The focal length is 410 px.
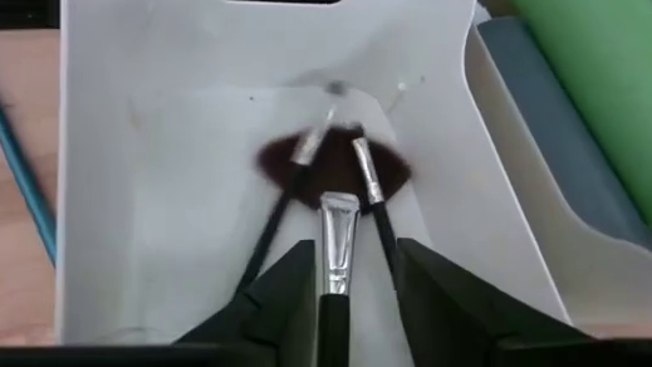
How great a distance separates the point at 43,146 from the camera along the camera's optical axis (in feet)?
0.546

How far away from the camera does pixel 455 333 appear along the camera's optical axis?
0.072m

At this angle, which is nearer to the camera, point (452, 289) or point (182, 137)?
point (452, 289)

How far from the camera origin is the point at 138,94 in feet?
0.567

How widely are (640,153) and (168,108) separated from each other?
0.199 meters

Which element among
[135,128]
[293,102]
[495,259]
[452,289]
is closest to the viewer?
[452,289]

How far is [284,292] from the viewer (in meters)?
0.074

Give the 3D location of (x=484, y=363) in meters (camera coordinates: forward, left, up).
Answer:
(0.062, -0.024, -0.028)

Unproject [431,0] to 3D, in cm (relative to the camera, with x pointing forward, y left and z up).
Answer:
(16.4, -4.2, 7.2)

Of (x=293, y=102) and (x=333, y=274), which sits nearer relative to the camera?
(x=333, y=274)

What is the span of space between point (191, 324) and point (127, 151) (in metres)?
0.073

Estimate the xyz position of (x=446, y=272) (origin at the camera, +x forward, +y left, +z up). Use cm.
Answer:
(8.4, -2.5, -1.8)

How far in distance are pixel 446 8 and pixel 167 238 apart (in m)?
0.140

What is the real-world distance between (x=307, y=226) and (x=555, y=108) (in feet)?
0.401

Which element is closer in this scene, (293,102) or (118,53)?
(118,53)

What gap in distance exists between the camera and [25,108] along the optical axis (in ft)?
0.564

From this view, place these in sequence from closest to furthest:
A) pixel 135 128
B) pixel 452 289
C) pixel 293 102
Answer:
pixel 452 289 < pixel 135 128 < pixel 293 102

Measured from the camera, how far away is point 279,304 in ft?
0.228

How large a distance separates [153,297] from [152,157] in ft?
0.189

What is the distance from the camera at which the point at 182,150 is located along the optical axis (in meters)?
0.175

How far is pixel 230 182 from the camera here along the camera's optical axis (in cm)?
17.4

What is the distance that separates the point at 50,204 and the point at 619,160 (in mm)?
232

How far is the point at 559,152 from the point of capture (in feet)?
0.566
